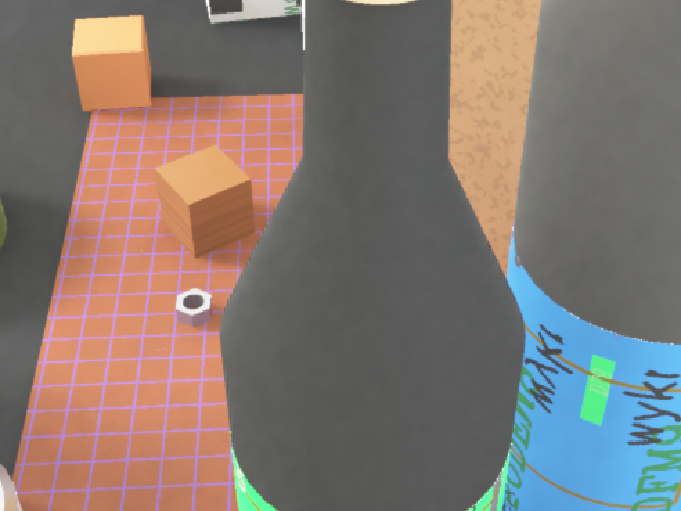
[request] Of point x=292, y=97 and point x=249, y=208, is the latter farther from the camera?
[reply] no
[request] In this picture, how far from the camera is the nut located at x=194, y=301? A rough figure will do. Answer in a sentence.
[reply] The nut located at x=194, y=301 appears at a camera distance of 544 mm.
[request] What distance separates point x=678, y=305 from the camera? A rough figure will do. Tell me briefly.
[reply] Point x=678, y=305 lies at roughly 302 mm from the camera.
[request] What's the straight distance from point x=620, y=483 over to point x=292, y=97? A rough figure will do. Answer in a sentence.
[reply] Point x=292, y=97 lies at a distance from point x=620, y=483 of about 384 mm.
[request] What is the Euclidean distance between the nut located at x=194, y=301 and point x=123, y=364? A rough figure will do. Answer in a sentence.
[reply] The distance of the nut located at x=194, y=301 from point x=123, y=364 is about 48 mm.
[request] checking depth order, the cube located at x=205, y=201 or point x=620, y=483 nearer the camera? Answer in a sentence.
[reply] Of the cube located at x=205, y=201 and point x=620, y=483, the lower depth value goes to point x=620, y=483.
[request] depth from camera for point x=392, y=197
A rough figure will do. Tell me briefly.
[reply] The image puts point x=392, y=197 at a depth of 232 mm.
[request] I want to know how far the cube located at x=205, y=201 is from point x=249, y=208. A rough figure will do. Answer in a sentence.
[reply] The distance separating the cube located at x=205, y=201 and point x=249, y=208 is roughly 29 mm.
